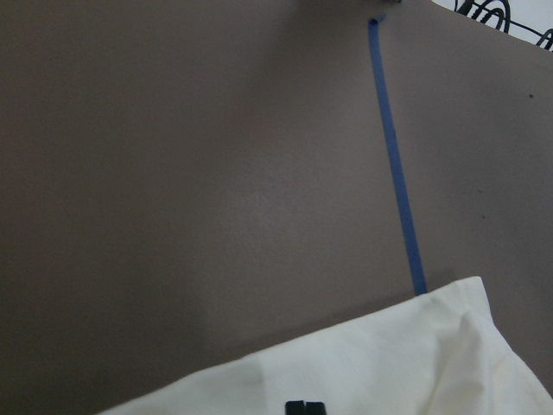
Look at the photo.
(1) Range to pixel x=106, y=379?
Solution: 0.162m.
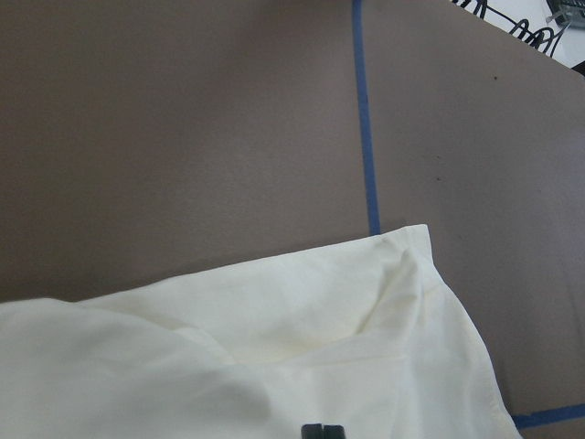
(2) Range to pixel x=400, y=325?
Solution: 0.280m.
